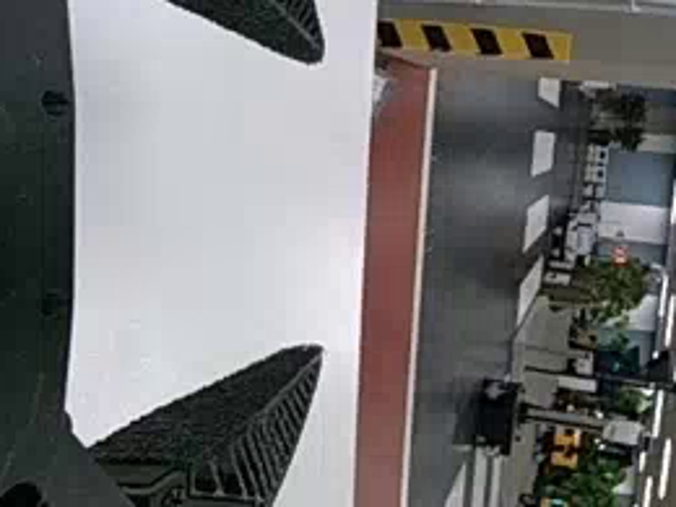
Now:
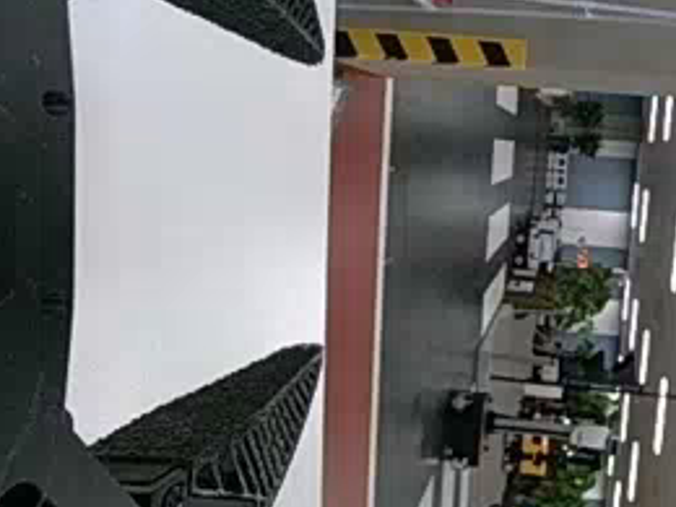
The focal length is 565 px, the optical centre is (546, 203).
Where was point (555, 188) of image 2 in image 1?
[594, 181]
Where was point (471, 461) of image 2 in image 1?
[503, 450]
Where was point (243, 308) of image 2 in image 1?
[280, 304]
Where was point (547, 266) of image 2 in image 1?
[584, 259]
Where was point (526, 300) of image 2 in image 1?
[562, 292]
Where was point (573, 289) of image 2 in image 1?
[610, 284]
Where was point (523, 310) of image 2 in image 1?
[559, 303]
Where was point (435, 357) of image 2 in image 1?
[471, 346]
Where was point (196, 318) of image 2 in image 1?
[233, 315]
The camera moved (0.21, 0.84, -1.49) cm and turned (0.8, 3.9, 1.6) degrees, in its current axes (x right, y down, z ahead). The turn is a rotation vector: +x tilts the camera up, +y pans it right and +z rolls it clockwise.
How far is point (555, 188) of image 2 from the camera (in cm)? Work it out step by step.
In image 1: (594, 181)
Lens distortion: small
With the camera's turn undone = (594, 181) rotated by (-0.8, -3.9, -1.6) degrees = (555, 188)
Parallax in x = 555 − 555 = 0 px, too small to triangulate
Depth ≈ 1001.2 cm
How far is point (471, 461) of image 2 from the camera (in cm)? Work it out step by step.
In image 1: (503, 450)
Lens distortion: small
With the camera's turn undone = (503, 450) rotated by (-0.8, -3.9, -1.6) degrees = (471, 463)
Parallax in y = 463 − 461 = 2 px, too small to triangulate
Depth ≈ 506.3 cm
